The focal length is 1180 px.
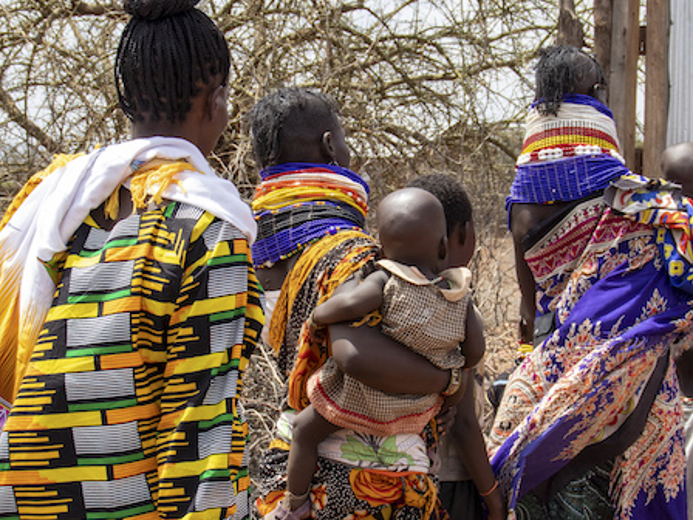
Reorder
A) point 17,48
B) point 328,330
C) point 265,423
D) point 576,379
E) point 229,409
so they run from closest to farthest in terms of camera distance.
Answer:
point 229,409 → point 328,330 → point 576,379 → point 265,423 → point 17,48

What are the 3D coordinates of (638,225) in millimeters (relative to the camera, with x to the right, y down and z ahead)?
(849, -101, 3411)

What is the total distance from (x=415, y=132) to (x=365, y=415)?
13.8 ft

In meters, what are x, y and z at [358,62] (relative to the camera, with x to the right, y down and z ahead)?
(0.06, -1.06, 6.41)

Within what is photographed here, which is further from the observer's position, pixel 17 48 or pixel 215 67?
pixel 17 48

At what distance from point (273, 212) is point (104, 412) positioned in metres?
0.95

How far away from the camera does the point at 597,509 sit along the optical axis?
11.7ft

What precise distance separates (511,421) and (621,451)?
1.09 ft

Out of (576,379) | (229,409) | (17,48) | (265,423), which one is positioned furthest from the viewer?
(17,48)

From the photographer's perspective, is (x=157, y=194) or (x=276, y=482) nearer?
(x=157, y=194)

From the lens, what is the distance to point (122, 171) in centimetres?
211

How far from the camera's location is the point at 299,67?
635 centimetres

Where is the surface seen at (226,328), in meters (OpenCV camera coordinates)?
(-0.20, 0.12, 2.02)

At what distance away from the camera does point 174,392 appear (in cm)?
200

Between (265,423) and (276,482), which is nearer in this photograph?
(276,482)

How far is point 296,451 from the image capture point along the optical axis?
2.79 metres

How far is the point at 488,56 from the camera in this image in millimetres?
6769

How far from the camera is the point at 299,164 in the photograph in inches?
113

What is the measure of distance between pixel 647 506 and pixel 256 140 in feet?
5.38

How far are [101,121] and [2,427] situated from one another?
4077 millimetres

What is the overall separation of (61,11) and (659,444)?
4190 millimetres

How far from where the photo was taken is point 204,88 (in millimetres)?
2201

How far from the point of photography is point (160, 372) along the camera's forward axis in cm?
204
